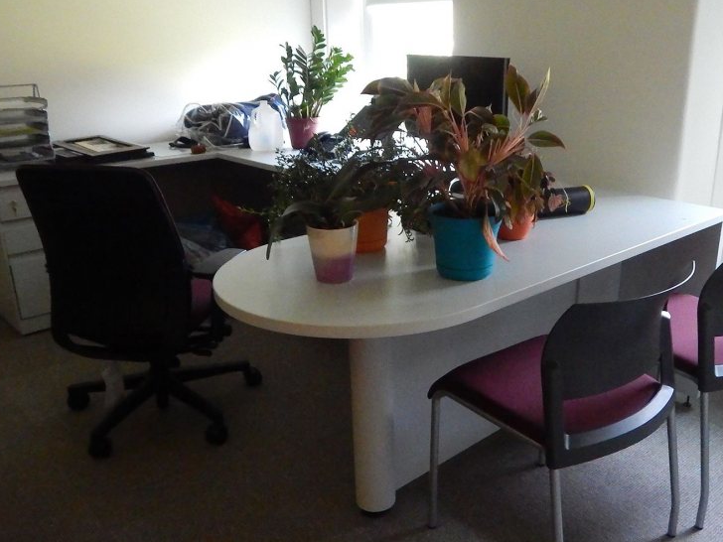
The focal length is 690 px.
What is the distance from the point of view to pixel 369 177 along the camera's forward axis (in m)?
1.71

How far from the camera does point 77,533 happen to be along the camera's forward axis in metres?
2.06

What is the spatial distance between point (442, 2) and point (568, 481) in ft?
9.11

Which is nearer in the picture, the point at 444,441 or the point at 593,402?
the point at 593,402

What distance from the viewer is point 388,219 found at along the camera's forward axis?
1.92m

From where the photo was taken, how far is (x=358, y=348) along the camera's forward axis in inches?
72.9

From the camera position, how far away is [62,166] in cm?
208

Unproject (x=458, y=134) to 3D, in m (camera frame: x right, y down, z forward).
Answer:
(0.22, -0.31, 1.56)

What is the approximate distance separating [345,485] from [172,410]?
34.2 inches

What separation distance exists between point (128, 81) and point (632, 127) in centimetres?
287

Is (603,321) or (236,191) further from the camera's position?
(236,191)

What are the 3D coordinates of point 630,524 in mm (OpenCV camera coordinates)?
(788, 745, 1983)

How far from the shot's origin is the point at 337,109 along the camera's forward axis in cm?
464

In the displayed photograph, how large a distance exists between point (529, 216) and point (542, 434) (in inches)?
24.2

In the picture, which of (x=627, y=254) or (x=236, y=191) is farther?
(x=236, y=191)

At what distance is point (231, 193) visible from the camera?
4.33 m

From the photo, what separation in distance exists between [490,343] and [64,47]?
2.98 meters

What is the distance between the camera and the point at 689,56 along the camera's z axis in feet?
7.73

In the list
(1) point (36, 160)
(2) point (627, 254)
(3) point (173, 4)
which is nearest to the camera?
(2) point (627, 254)

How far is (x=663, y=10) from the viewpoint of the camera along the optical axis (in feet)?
7.85

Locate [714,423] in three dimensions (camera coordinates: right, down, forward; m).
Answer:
(1.30, 0.56, 2.48)

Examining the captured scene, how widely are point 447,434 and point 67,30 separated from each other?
3.08 meters

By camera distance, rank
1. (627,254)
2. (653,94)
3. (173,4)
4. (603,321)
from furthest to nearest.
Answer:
(173,4) → (653,94) → (627,254) → (603,321)
